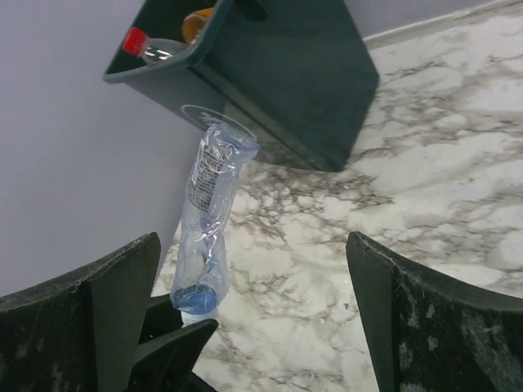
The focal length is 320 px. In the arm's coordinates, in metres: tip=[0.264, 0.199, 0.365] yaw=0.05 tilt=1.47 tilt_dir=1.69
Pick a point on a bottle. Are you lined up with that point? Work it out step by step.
Bottle: at (200, 285)
Where the gripper would land if it went straight down: (442, 338)
Gap right in the picture ≈ -0.104 m
Gap up in the picture ≈ 0.015 m
Picture right, in the arm's axes = (cos(yaw), sin(yaw)) = (cos(0.05), sin(0.05)) = (0.999, 0.050)
Picture up, in the arm's axes = (-sin(yaw), cos(yaw)) = (-0.050, 0.999)
Move = gap right × picture right + gap up × picture up = -0.104 × (0.999, 0.050) + 0.015 × (-0.050, 0.999) = (-0.105, 0.010) m
New position = tip + move = (0.264, 0.199) + (-0.105, 0.010) = (0.159, 0.209) m
Length of the move = √((-0.105)² + 0.010²) = 0.105 m
Lined up (within 0.02 m)? 0.105 ≥ 0.02, so no
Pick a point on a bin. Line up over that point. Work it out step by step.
Bin: at (280, 69)
Where the gripper would land if it went straight down: (442, 338)
Gap right in the picture ≈ -0.047 m
Gap up in the picture ≈ 0.292 m
Picture right, in the arm's axes = (cos(yaw), sin(yaw)) = (cos(0.05), sin(0.05)) = (0.999, 0.050)
Picture up, in the arm's axes = (-sin(yaw), cos(yaw)) = (-0.050, 0.999)
Move = gap right × picture right + gap up × picture up = -0.047 × (0.999, 0.050) + 0.292 × (-0.050, 0.999) = (-0.062, 0.289) m
New position = tip + move = (0.264, 0.199) + (-0.062, 0.289) = (0.202, 0.488) m
Length of the move = √((-0.062)² + 0.289²) = 0.296 m
Lined up to begin with (within 0.02 m)? 0.296 ≥ 0.02, so no
